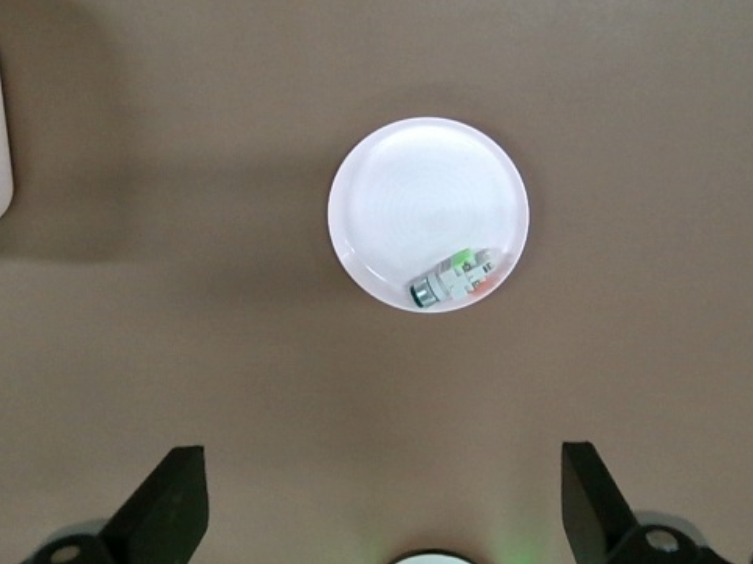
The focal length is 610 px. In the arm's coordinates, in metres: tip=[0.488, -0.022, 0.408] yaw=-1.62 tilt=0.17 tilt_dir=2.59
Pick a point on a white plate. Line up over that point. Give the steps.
White plate: at (428, 189)
Going straight down, the gripper lands at: (444, 182)
Gap right in the picture ~ -0.014 m
Gap up in the picture ~ -0.008 m
Picture right, in the arm's axes = (cos(yaw), sin(yaw)) = (cos(-1.62), sin(-1.62)) = (-0.049, -0.999)
Picture up, in the arm's axes = (-sin(yaw), cos(yaw)) = (0.999, -0.049)
Move = gap right * picture right + gap up * picture up = -0.014 * (-0.049, -0.999) + (-0.008) * (0.999, -0.049) = (-0.007, 0.014) m
Goal = tip + move = (0.488, -0.022) + (-0.007, 0.014) = (0.481, -0.008) m
Length of the move = sqrt((-0.007)**2 + 0.014**2) = 0.016 m
Already lined up (within 0.02 m)? 0.016 < 0.02, so yes
